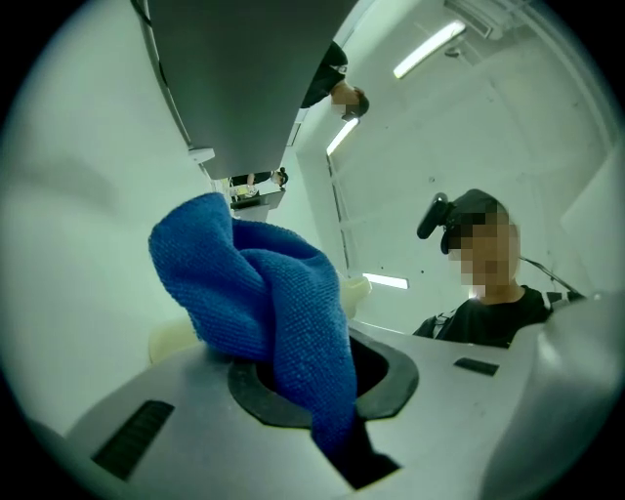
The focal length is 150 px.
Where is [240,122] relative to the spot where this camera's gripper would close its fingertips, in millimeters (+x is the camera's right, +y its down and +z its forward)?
(-157, -306, 111)

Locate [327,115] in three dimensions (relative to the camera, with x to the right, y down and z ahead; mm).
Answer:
(245, -2627, 2308)

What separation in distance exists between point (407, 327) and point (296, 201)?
3.924m

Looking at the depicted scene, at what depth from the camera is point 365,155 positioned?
8.812 ft

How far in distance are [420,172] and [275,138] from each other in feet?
8.179

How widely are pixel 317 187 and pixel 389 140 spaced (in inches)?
83.23

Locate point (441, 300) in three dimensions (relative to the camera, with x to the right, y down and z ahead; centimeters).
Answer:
(213.6, 87.4, 195.0)

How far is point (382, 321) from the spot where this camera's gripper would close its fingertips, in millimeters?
4240

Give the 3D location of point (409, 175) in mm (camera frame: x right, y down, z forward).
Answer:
(1553, -1209, 2027)

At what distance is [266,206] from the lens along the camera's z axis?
836 millimetres

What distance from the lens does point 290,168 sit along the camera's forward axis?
11.118ft

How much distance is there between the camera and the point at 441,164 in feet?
4.938

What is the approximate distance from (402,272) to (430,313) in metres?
0.951

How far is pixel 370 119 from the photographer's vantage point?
221.4 centimetres

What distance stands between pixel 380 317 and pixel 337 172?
4.080 meters

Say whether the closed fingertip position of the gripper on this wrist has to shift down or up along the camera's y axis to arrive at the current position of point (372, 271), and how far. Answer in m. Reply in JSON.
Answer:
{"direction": "down", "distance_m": 0.531}

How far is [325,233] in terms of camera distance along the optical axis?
12.928 feet

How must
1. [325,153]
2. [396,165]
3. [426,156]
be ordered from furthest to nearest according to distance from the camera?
[325,153]
[396,165]
[426,156]

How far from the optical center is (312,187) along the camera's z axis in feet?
12.140

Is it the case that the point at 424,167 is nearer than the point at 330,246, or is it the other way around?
the point at 424,167

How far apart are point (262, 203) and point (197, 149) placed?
21.68 inches

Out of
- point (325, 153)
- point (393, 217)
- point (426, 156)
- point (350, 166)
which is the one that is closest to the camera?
point (426, 156)

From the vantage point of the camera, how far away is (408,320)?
2667 millimetres

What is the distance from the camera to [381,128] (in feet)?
6.956

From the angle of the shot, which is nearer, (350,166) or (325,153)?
(350,166)

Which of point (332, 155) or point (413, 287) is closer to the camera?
point (413, 287)

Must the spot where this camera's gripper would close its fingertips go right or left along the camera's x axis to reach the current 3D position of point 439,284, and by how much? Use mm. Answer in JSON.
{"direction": "right", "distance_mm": 2057}
